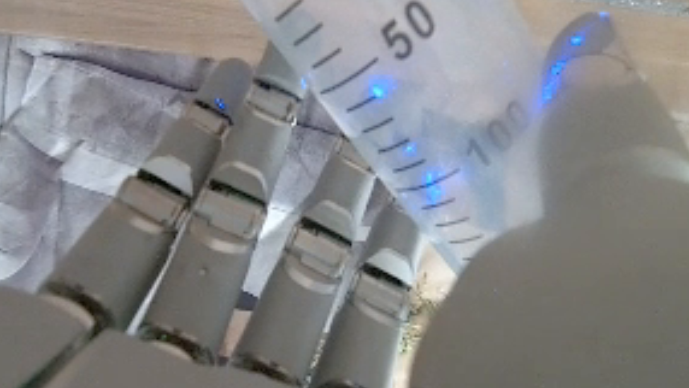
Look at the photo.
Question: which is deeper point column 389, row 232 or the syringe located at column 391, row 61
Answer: Of point column 389, row 232 and the syringe located at column 391, row 61, the camera is farther from point column 389, row 232.

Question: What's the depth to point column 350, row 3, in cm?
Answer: Seen from the camera, point column 350, row 3 lies at a depth of 10.5 cm.

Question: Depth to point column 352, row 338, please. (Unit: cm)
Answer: The distance from the camera to point column 352, row 338 is 11.5 cm.

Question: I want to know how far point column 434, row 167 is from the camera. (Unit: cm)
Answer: The distance between the lens and point column 434, row 167 is 12.0 cm.

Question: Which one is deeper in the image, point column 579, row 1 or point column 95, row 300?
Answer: Comparing point column 95, row 300 with point column 579, row 1, the object at greater depth is point column 579, row 1.

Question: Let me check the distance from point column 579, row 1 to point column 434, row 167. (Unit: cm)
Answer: The straight-line distance between point column 579, row 1 and point column 434, row 167 is 32.0 cm.

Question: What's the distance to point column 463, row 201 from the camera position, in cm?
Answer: The range from the camera to point column 463, row 201 is 12.4 cm.

